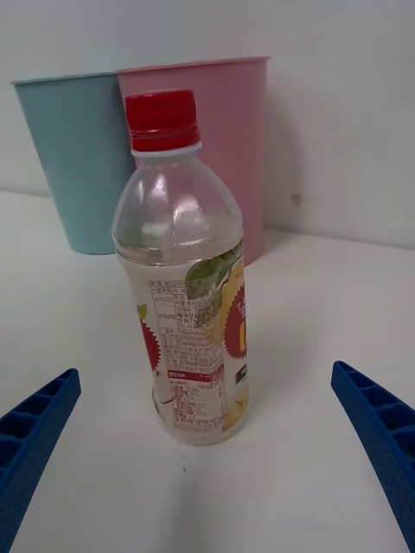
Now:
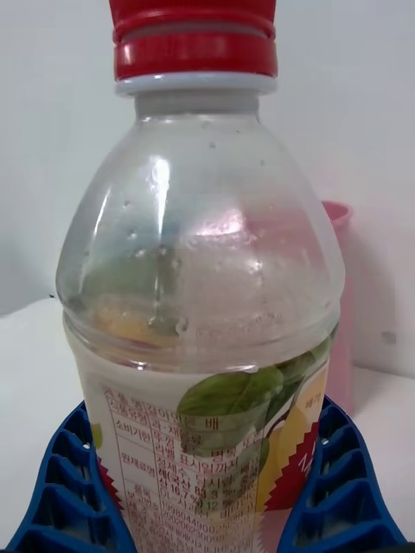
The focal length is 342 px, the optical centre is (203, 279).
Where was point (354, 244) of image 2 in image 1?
[271, 105]
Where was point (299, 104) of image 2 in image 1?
out of view
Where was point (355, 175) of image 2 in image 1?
[277, 32]
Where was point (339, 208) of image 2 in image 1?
[259, 58]
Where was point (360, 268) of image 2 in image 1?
[276, 130]
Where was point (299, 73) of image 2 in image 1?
out of view
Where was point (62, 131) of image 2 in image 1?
out of view
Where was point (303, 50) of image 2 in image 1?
out of view
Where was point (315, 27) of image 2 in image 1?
out of view
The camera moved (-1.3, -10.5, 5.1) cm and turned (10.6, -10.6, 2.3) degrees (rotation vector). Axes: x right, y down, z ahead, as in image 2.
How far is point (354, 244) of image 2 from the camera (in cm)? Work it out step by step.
Match in image 1: (271, 105)
Lens distortion: small
Corrected for the turn = (271, 105) rotated by (-10.6, 10.6, -2.3) degrees = (327, 168)
Parallax in y = 168 - 244 = -76 px
Pixels from centre = 168 - 279 = -111 px
Depth = (focal length × move down - pixels from centre × move ahead) / parallax = (342 × (-10.5) - (-111) × 5.1) / (-76) = (-3591 - (-566.1)) / (-76) = -3024.9 / (-76) = 39.8 cm
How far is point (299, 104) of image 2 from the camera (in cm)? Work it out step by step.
Match in image 1: out of view, so can't triangulate
Depth ≈ 36.9 cm
